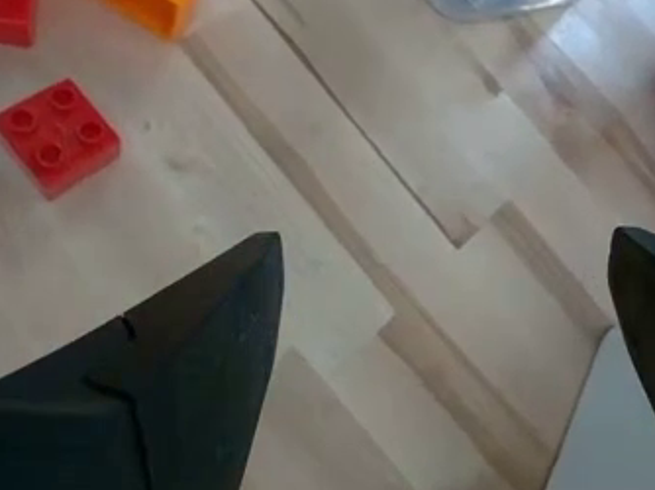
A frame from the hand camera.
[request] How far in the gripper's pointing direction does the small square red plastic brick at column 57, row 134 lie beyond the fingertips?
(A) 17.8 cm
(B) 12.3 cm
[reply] B
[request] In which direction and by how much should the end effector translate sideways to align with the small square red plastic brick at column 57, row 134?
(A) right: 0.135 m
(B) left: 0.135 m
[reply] B
